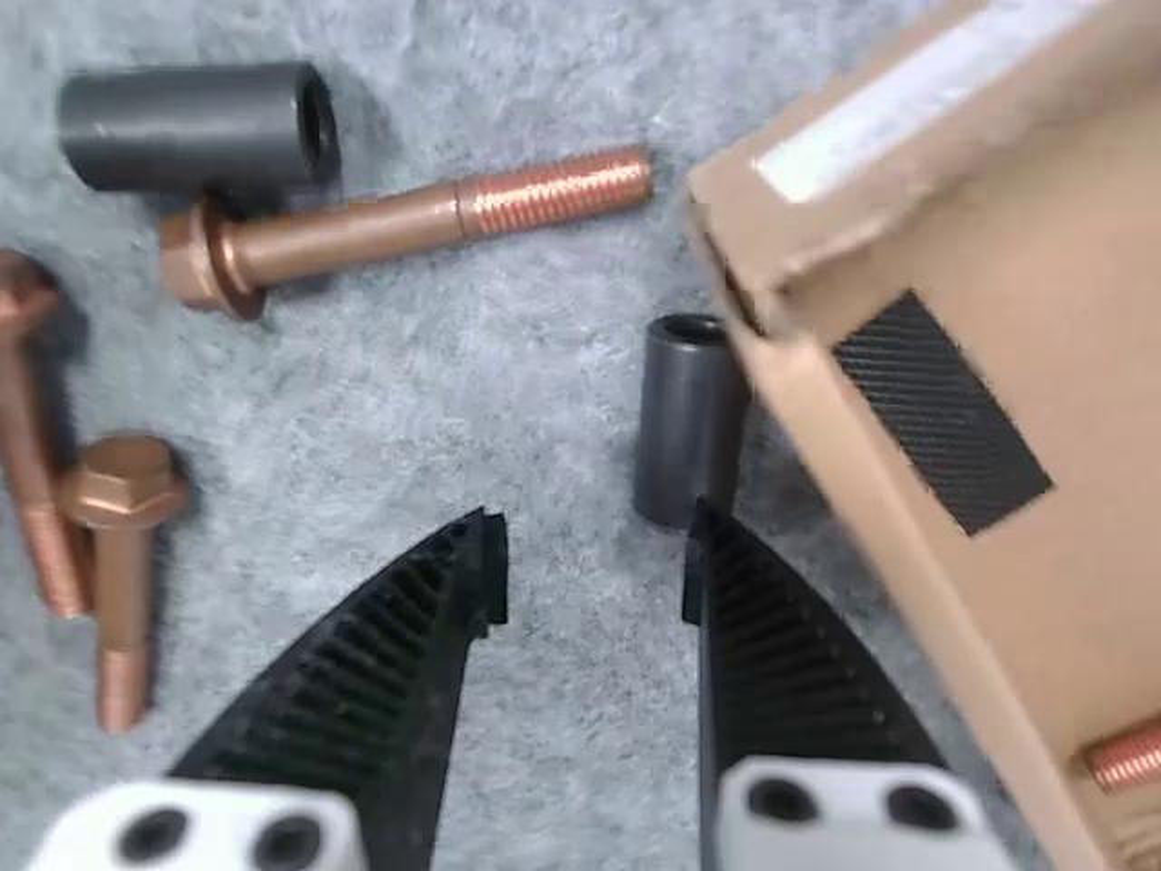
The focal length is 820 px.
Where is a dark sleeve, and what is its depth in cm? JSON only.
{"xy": [690, 445], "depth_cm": 13.2}
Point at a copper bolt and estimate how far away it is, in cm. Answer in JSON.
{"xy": [401, 225], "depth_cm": 12.3}
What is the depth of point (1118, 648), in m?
0.165
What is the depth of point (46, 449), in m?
0.147
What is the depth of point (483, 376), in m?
0.144
